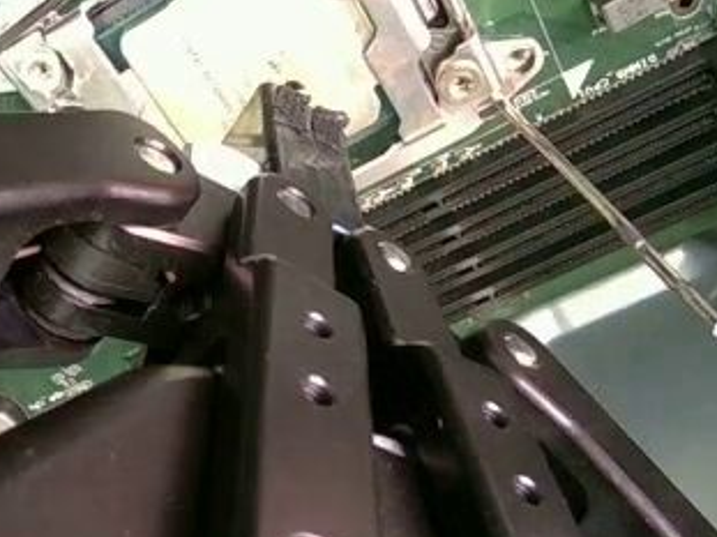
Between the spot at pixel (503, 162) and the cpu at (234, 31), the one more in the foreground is the cpu at (234, 31).
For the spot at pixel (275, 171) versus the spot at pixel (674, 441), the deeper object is the spot at pixel (674, 441).
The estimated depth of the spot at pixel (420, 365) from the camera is 10.9 cm.
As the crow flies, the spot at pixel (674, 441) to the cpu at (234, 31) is 12.2 cm.
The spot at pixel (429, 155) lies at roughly 20.8 cm from the camera.
